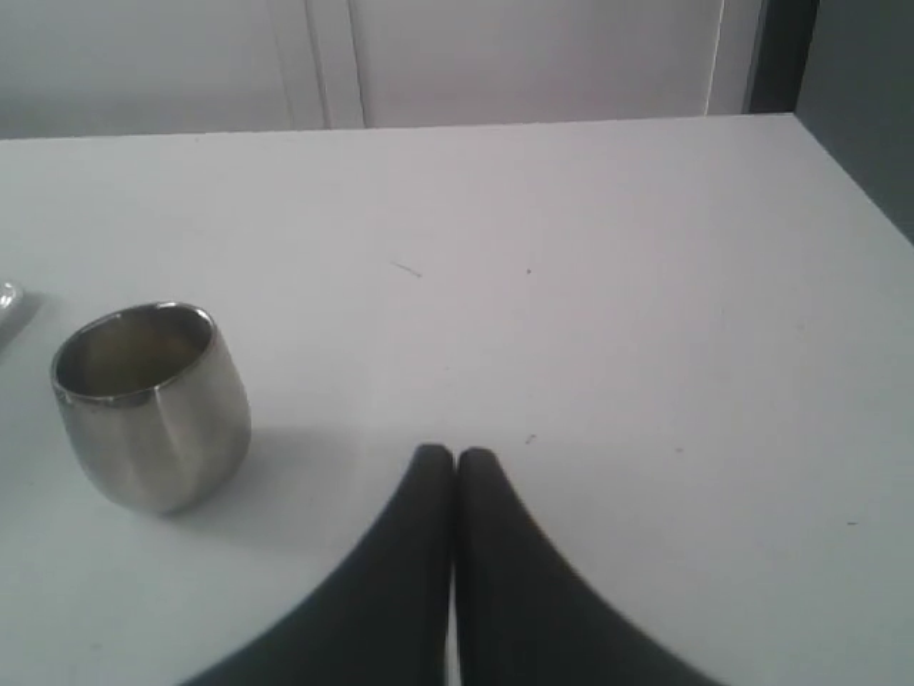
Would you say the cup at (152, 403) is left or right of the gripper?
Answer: left
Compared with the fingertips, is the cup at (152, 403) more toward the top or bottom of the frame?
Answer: Top.
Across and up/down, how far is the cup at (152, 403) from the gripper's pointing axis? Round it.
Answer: Left: 0.12m; down: 0.06m.
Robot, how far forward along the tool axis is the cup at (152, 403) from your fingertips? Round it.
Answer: About 0.16m.
